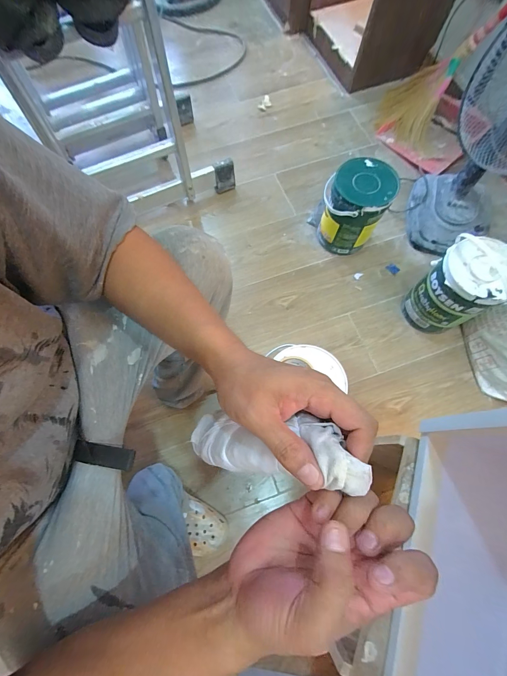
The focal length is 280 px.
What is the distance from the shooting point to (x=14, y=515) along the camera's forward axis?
0.21m

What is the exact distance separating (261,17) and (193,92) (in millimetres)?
568

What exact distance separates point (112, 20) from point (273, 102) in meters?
0.81

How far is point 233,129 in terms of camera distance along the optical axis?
118.3cm

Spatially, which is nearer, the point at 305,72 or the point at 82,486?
the point at 82,486

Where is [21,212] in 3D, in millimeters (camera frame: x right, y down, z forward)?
(-171, -90, 205)

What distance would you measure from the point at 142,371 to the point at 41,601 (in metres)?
0.27

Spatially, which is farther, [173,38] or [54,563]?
[173,38]

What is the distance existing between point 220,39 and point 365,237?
1192mm

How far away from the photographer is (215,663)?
17.9 cm

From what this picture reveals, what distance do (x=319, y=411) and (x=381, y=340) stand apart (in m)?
0.76

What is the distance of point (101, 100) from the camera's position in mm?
934

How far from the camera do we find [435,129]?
4.016 ft

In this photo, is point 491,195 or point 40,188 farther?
point 491,195

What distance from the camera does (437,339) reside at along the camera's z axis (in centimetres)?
90.0

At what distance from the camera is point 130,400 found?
0.38 m

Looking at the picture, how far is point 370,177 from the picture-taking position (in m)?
0.85

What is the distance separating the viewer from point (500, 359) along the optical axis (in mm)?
811

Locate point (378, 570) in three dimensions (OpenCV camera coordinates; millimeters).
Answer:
(72, 138, 162)

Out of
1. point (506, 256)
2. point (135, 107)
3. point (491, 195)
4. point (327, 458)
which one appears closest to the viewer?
point (327, 458)

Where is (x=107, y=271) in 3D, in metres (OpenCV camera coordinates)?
(-0.166, -0.071, 0.313)

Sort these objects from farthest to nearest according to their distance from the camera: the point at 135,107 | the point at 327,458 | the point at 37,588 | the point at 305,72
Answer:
1. the point at 305,72
2. the point at 135,107
3. the point at 37,588
4. the point at 327,458

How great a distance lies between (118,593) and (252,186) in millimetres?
1151
